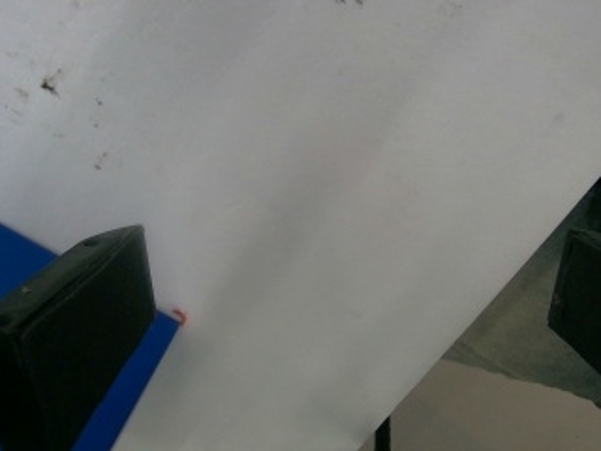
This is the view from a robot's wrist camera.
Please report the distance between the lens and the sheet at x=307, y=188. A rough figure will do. around 21 cm
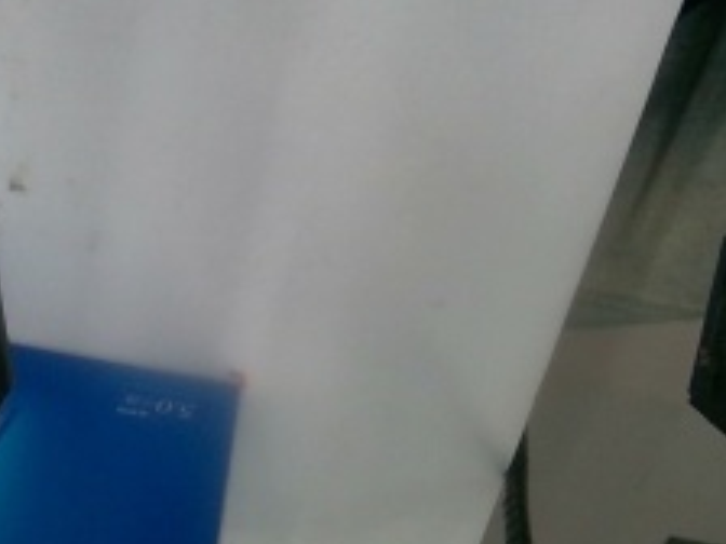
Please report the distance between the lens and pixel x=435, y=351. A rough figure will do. around 34 cm
